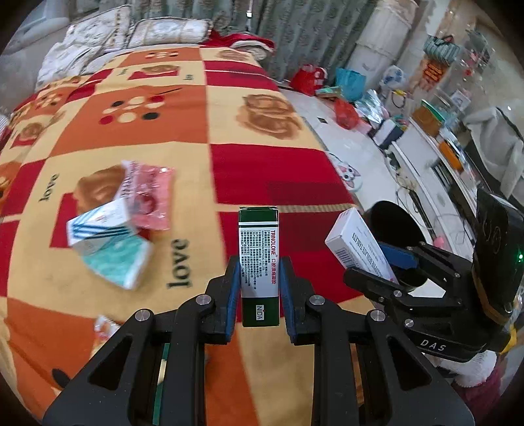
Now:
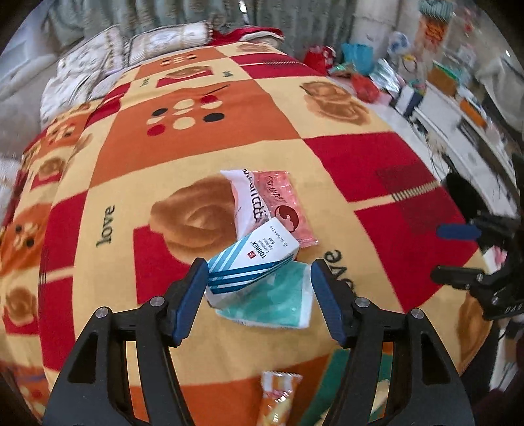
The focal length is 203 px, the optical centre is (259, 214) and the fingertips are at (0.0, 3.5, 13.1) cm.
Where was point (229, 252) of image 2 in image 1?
[89, 214]
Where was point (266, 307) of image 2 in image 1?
[108, 264]
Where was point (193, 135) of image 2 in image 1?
[128, 129]
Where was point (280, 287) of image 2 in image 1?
[121, 252]
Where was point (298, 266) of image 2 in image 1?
[138, 240]
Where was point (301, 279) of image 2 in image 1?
[138, 251]
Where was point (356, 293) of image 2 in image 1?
[189, 281]
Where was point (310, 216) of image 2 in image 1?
[175, 207]
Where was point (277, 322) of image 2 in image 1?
[112, 277]
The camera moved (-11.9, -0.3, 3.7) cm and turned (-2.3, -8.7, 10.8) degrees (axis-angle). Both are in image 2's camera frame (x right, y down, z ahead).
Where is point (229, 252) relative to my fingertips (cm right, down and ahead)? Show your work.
Match in image 1: (89, 214)
Lens distortion: too large to triangulate
Estimated depth ~ 12.9 cm
Right of the camera = (x - centre x) * depth / focal length = (229 - 259) * 12.9 / 203 = -1.9 cm
Down from the camera = (y - centre y) * depth / focal length = (252 - 214) * 12.9 / 203 = 2.4 cm
From the fingertips = (right, down, depth) - fingertips = (-1.9, 2.4, 12.9) - (0.0, 3.5, 13.1) = (-1.9, -1.1, -0.2) cm
Would the fingertips close on that exact spot? yes
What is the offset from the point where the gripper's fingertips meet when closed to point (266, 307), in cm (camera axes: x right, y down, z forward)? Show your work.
Match in image 1: (108, 264)
Lens distortion: too large to triangulate
Estimated depth ~ 14.0 cm
Right of the camera ~ 0.5 cm
Down from the camera ~ 7.0 cm
From the fingertips = (right, down, depth) - fingertips = (0.5, 7.0, 14.0) - (0.0, 3.5, 13.1) = (0.5, 3.5, 0.9) cm
Would the fingertips close on that exact spot? no
